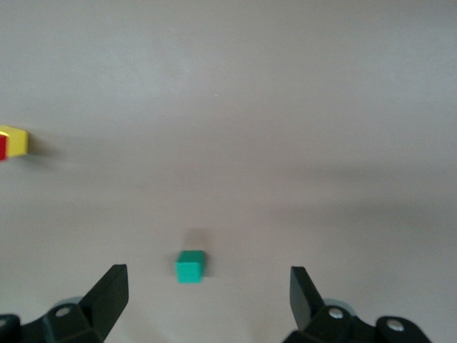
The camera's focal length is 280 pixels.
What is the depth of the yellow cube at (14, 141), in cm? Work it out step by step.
Real span ~ 5.9 cm
Endpoints: (14, 127), (14, 156)
Apparent span = 156 - 127 = 29 px
Distance from the camera = focal length * real span / apparent span = 280 * 5.9 / 29 = 57.0 cm
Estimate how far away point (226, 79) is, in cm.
51.2
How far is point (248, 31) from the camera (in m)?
0.489
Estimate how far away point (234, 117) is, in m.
0.527
